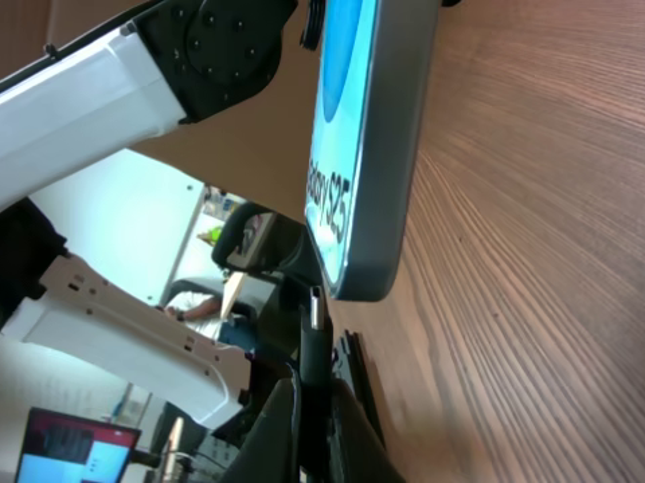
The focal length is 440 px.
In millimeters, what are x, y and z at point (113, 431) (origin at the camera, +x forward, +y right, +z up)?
(1352, -658, -598)

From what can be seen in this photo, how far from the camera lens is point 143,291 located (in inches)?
94.92

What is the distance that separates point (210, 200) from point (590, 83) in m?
2.033

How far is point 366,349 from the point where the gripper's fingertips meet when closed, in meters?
0.457

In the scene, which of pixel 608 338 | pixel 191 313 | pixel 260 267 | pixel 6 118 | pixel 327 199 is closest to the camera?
pixel 327 199

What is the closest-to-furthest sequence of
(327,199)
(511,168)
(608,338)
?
(327,199)
(608,338)
(511,168)

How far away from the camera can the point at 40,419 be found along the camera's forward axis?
1284mm

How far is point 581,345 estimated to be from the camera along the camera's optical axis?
0.280 meters

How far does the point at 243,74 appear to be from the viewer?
221mm

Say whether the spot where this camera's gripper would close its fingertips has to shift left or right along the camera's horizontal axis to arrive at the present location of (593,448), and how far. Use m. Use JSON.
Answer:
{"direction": "right", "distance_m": 0.157}

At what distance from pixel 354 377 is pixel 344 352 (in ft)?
0.168

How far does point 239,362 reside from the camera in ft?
1.341

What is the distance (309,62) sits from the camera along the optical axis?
0.731m

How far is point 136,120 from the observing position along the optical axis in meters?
0.234

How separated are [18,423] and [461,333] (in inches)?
124.21

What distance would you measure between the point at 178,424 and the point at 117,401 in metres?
1.298

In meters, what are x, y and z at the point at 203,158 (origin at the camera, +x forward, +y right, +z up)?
(0.801, -0.220, 0.153)

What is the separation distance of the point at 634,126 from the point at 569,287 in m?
0.119

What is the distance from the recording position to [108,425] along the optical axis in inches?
52.91

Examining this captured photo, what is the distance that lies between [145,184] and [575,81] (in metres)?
2.113

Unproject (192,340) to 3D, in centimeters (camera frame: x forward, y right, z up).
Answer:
(38.6, -11.5, -8.8)

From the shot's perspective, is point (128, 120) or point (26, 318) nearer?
point (128, 120)

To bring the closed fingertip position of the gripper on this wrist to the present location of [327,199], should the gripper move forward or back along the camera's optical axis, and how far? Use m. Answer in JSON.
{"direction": "back", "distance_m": 0.020}

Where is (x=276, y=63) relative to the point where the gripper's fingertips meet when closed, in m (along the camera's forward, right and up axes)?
(0.127, -0.022, 0.126)

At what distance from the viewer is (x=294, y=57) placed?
725 millimetres

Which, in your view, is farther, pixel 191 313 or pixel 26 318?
pixel 191 313
